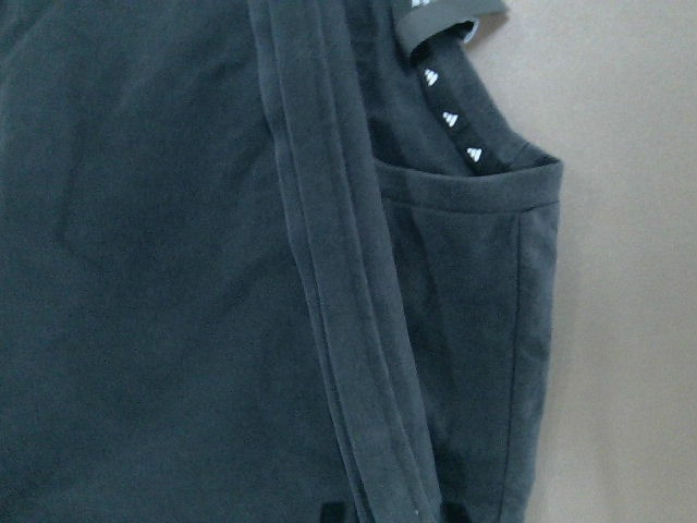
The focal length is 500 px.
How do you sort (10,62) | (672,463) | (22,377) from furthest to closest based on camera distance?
1. (10,62)
2. (22,377)
3. (672,463)

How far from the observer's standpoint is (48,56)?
9.53 inches

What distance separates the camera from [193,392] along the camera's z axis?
217 mm

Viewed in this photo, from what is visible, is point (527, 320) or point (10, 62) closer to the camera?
point (527, 320)

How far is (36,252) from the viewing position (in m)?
0.230

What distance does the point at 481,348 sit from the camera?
20.6 centimetres

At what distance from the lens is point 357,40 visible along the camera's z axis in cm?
22.3

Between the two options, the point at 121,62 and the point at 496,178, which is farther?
the point at 121,62

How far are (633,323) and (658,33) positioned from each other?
4.91 inches

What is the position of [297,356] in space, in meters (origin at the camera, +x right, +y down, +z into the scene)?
(-0.022, 0.041, 0.212)

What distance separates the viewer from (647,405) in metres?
0.201

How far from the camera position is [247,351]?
215 millimetres

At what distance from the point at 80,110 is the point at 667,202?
264 millimetres

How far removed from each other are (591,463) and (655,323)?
0.062 m

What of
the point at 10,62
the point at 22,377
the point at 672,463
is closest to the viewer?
the point at 672,463

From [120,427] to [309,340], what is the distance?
0.092 m

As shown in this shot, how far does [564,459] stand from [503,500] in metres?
0.030

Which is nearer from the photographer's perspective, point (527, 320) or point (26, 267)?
point (527, 320)

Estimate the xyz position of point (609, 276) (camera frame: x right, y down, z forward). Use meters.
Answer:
(0.107, 0.007, 0.208)

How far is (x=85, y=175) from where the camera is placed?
231 mm

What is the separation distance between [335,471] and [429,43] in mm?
185

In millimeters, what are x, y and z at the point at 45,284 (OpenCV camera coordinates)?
(-138, 11, 228)

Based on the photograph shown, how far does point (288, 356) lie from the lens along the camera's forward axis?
21.3cm
